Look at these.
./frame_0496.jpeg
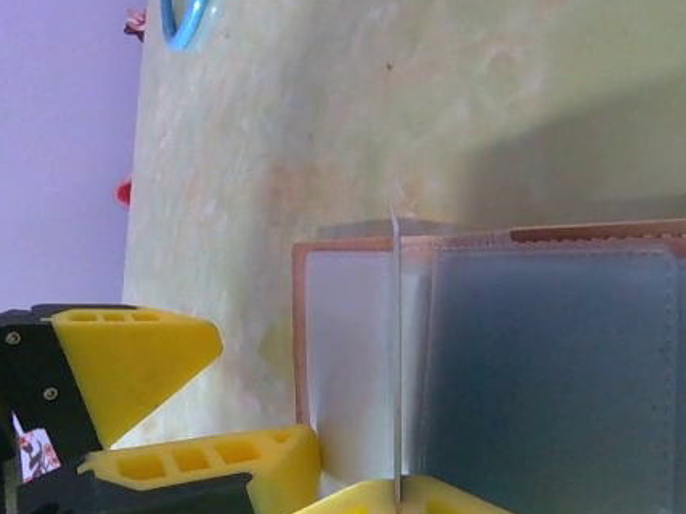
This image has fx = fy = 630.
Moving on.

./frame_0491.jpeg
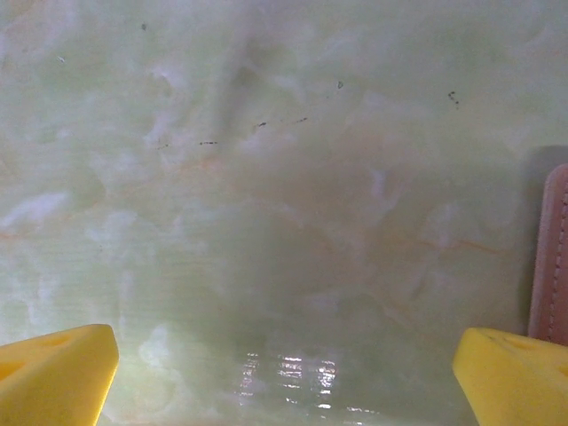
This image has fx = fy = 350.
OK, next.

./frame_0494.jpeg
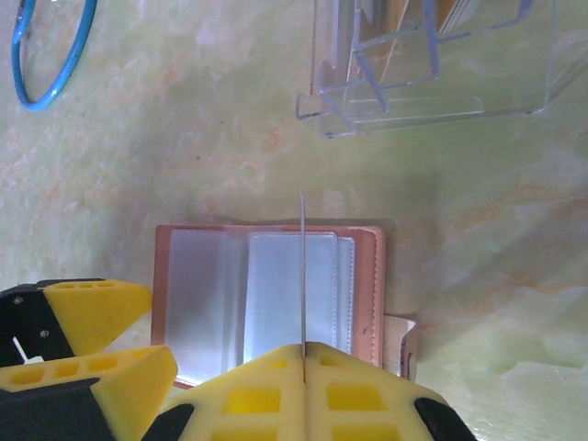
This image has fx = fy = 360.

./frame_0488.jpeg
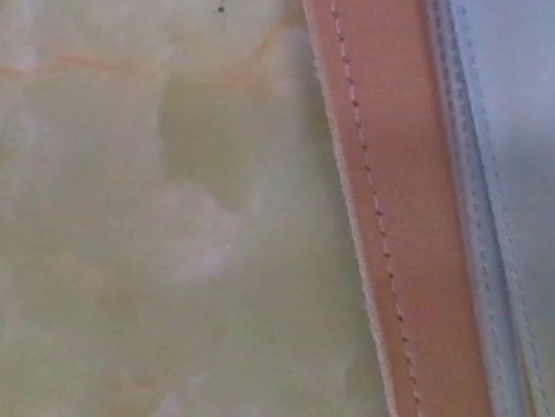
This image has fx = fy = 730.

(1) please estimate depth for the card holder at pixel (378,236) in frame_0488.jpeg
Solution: 10.5 cm
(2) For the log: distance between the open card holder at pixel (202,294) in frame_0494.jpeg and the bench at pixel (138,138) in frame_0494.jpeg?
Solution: 14.6 cm
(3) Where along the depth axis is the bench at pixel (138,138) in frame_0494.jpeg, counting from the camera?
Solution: 29.1 cm
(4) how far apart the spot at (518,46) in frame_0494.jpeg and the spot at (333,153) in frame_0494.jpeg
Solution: 9.1 cm
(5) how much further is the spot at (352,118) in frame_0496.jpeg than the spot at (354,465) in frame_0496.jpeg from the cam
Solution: 2.9 cm
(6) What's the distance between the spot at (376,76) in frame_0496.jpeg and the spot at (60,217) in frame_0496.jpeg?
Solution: 54.2 cm
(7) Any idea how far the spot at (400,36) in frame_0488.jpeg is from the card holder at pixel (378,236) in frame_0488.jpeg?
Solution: 2.9 cm
